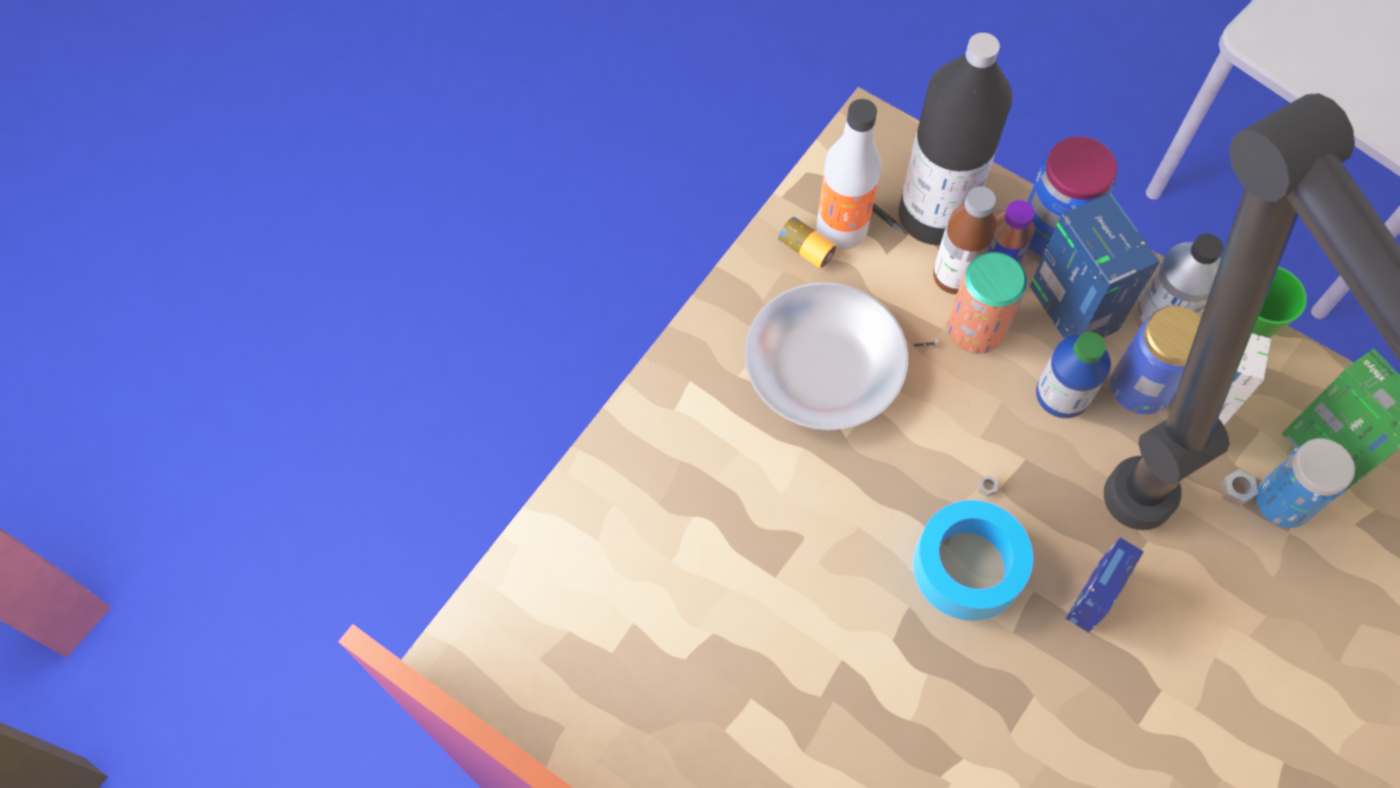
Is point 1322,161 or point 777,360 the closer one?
point 1322,161

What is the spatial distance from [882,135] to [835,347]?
11.73 inches

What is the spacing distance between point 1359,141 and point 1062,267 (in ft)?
3.30

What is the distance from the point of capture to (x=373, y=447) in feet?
8.14

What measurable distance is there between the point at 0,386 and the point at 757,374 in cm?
168.1

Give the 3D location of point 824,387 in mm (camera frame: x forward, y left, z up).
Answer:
(1541, -139, 7)

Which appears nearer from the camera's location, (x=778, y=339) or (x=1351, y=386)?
(x=1351, y=386)

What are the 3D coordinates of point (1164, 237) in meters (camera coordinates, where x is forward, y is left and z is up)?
(2.658, -0.893, 0.301)

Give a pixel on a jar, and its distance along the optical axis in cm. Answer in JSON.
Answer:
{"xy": [1305, 483], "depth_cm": 138.4}

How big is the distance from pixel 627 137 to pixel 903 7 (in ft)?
2.15

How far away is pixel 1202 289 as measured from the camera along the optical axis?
146.5 cm

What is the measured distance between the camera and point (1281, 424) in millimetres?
1526

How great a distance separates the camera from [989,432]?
4.997 feet

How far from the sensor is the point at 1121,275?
1.42 meters

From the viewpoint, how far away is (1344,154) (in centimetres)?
99.4

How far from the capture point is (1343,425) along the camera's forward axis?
1.42 metres

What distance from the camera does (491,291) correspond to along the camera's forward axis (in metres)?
2.61

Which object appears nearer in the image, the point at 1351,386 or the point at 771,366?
the point at 1351,386
